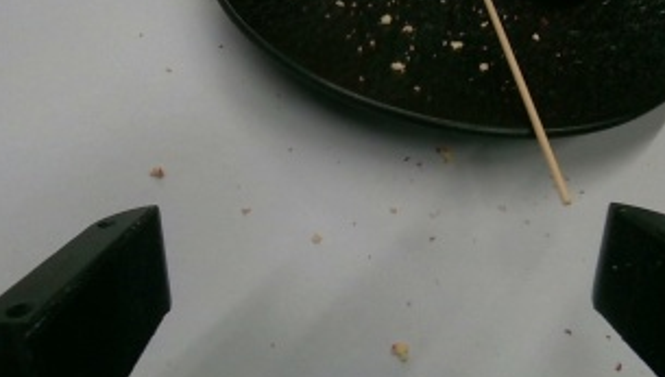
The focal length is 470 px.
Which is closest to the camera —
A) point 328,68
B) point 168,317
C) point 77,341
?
point 77,341

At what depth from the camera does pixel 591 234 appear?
6.08 inches

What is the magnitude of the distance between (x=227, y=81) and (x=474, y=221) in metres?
0.102

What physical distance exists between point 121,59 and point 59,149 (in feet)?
0.147

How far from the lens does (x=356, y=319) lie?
5.20 inches

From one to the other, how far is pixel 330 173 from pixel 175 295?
6.2 cm

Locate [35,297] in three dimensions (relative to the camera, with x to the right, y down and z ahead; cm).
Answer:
(-3.9, 1.4, 6.1)

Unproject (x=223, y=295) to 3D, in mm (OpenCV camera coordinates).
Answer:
(-31, 30, 133)

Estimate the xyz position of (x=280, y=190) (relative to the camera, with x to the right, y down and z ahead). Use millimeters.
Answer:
(-17, 1, 153)

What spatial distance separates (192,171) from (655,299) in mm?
128

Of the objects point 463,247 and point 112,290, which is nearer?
point 112,290

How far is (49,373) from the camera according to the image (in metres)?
0.059

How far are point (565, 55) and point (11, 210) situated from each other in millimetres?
202

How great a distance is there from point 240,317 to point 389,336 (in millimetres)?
41

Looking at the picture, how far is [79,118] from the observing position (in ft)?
0.535

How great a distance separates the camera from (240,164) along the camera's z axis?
0.518 ft

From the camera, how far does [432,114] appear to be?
0.146 meters

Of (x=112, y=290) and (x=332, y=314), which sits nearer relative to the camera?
(x=112, y=290)

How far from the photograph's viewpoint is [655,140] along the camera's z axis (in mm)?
181

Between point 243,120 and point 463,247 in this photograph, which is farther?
point 243,120

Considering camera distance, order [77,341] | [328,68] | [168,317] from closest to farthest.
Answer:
1. [77,341]
2. [168,317]
3. [328,68]

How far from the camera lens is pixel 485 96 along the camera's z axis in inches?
6.44

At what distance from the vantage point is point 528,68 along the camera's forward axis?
7.07 inches
